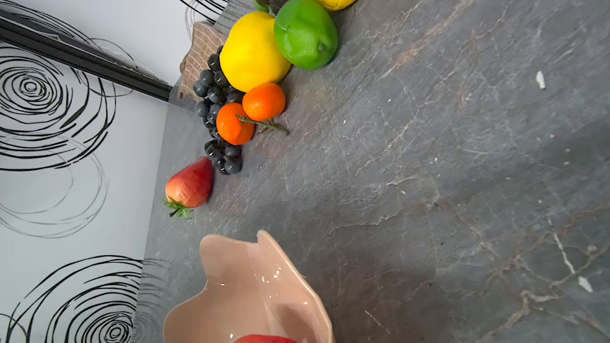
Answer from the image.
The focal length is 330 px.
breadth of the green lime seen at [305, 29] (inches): 2
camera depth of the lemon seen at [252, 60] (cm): 32
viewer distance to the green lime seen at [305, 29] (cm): 26
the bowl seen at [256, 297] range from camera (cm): 27
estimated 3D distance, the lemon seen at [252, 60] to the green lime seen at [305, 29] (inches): 3
